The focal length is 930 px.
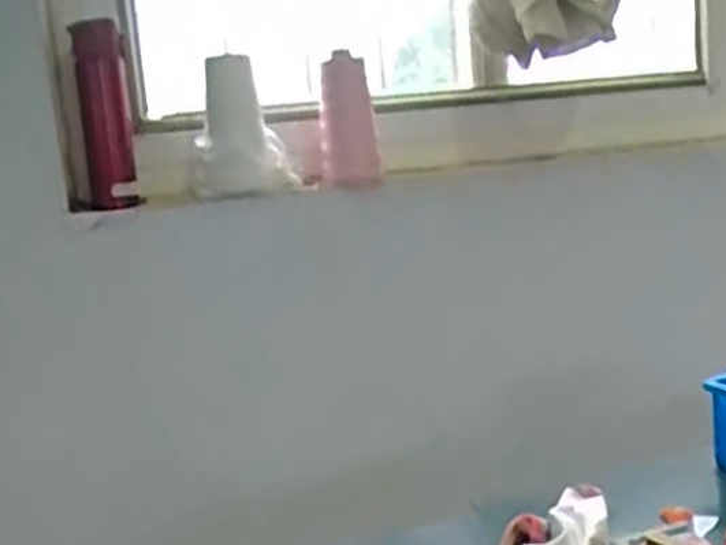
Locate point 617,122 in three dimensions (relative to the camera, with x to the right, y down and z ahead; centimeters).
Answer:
(39.2, -23.1, 142.5)

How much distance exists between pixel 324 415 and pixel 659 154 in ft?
2.323

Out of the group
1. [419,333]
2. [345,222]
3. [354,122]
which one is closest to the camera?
[354,122]

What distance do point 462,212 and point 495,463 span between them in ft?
1.581

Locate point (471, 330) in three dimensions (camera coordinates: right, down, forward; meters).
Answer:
(0.181, 0.097, 1.556)

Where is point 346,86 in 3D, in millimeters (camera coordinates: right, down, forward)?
(-21, -235, 1182)

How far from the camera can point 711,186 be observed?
4.925ft

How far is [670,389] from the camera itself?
5.267 ft

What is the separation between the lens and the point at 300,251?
4.467 ft

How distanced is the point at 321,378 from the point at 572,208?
1.661 ft

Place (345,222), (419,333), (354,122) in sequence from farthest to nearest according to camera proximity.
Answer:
(419,333) → (345,222) → (354,122)

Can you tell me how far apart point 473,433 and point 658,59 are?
2.267 ft

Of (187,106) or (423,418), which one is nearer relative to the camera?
(187,106)

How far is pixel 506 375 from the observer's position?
63.01 inches

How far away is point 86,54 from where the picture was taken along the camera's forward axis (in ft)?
3.828

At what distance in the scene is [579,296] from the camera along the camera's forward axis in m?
1.546

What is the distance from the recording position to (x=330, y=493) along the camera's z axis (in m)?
1.610

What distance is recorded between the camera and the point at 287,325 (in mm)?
1498

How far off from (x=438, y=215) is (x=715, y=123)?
476 mm

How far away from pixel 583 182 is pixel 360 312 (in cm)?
41.1

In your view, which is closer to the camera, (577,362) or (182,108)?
(182,108)

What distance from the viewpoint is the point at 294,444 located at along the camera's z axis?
162.5cm

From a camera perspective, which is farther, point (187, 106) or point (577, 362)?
point (577, 362)
